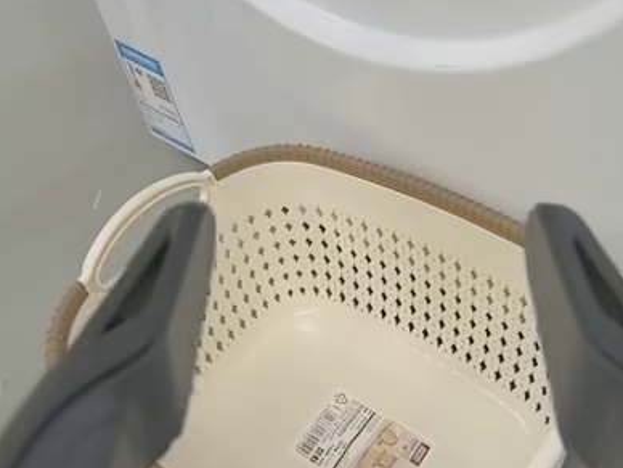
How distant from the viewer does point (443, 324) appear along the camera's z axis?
0.567m

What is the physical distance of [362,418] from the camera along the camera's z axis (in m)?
0.562

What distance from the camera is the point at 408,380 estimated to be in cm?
57.5

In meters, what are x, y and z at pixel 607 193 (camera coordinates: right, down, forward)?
(0.154, -0.021, 0.406)

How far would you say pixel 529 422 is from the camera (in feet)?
1.743

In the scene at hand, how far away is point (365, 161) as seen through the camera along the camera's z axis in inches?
20.84

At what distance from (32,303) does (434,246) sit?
0.366 m

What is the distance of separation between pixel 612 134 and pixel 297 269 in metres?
0.297

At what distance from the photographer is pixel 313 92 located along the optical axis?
1.739ft

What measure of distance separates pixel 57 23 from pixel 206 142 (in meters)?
0.463

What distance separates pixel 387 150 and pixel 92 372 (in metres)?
0.447

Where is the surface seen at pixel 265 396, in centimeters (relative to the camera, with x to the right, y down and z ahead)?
(-3.5, 11.7, 59.0)

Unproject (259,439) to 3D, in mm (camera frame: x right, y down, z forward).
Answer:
(-37, 142, 566)

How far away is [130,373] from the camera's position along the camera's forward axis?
8.0 cm

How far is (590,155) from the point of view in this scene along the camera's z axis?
397 mm

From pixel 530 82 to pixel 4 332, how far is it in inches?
19.50

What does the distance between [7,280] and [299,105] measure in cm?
33.8

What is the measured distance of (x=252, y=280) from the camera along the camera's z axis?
0.609 m
